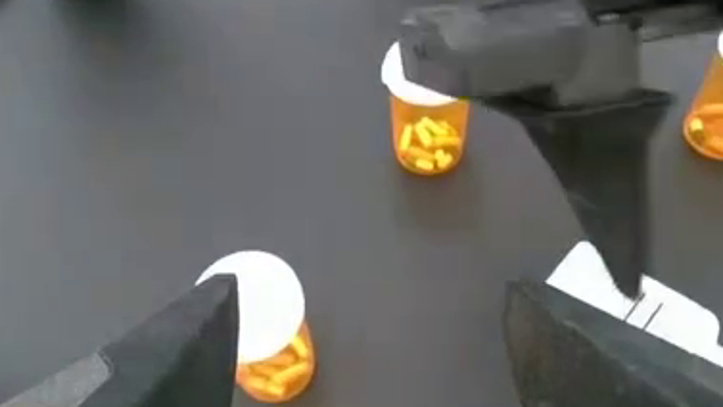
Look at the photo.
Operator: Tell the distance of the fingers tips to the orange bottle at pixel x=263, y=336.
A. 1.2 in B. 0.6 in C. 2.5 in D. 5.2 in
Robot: D
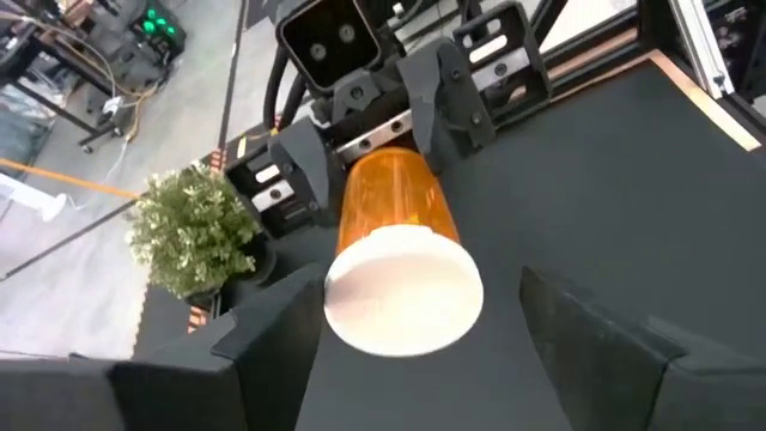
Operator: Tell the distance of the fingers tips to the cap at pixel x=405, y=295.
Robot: 0.2 in
